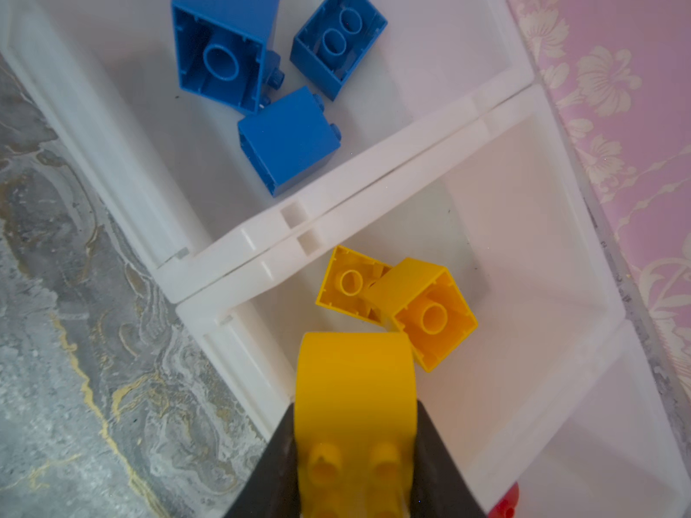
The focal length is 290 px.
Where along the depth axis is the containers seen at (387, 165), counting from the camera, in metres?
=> 0.105 metres.
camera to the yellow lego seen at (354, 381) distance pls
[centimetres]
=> 7.7 centimetres.
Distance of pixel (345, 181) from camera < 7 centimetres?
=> No.
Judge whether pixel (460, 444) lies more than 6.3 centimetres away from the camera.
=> Yes.
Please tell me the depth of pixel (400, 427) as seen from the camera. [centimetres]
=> 7.5 centimetres.
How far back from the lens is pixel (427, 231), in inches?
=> 7.7 inches.
